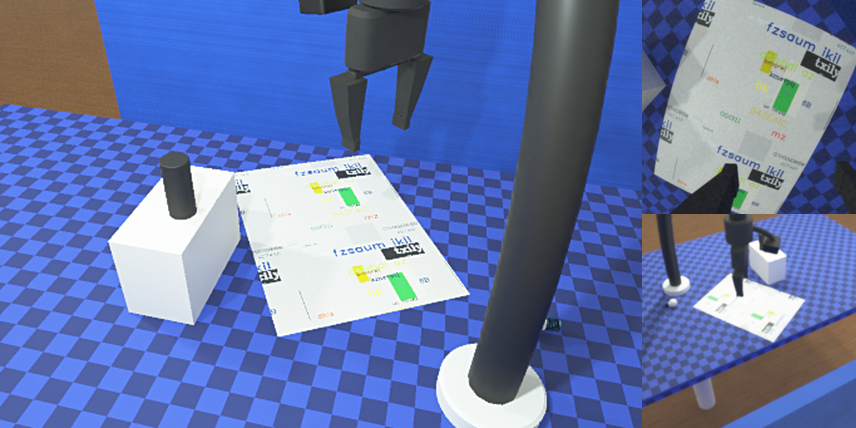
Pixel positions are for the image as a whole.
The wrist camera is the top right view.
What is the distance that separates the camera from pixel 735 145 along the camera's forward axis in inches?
9.89

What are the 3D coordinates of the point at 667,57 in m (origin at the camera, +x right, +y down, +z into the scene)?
(-0.113, -0.066, 0.239)

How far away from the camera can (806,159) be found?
0.243 m

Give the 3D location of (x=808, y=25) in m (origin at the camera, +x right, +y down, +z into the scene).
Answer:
(0.069, -0.098, 0.207)

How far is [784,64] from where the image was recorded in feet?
0.725

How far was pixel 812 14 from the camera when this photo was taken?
0.667ft

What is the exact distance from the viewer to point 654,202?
0.301m

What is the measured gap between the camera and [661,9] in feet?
0.740

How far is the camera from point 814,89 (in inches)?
8.76

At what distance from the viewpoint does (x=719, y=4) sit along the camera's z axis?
0.706 feet

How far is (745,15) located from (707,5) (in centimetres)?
5.4

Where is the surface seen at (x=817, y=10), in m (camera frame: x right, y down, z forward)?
(0.081, -0.118, 0.201)

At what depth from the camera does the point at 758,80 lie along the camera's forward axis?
0.229m
